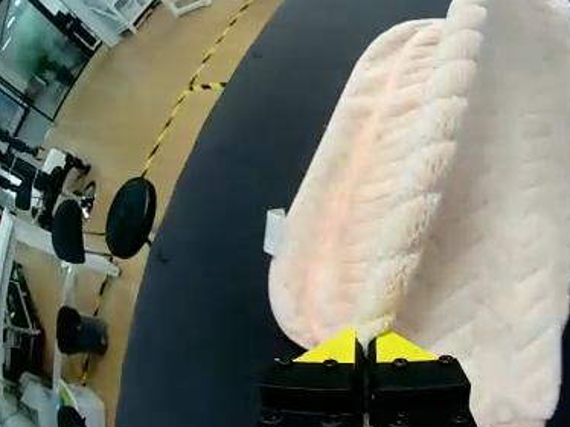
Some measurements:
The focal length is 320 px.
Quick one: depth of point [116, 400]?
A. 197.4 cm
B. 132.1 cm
B
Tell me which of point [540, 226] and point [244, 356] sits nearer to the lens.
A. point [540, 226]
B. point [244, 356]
A
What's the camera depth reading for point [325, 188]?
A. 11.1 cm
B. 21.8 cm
B
